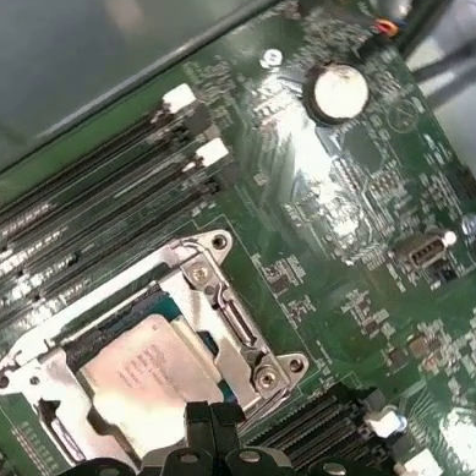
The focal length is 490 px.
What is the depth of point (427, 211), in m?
0.186
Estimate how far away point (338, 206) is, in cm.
18.3
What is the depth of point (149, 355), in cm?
17.2
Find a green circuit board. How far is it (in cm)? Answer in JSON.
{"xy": [321, 207], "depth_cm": 18.3}
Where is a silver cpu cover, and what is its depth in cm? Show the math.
Location: (108, 397)
Edge pixels: (48, 432), (245, 311)
Size in the image = √((245 - 48)² + (432 - 311)²) = 231 px
Real size ≈ 8.2 cm
Distance from the camera = focal length · real size / size in the image = 490 · 8.2 / 231 = 17.4 cm
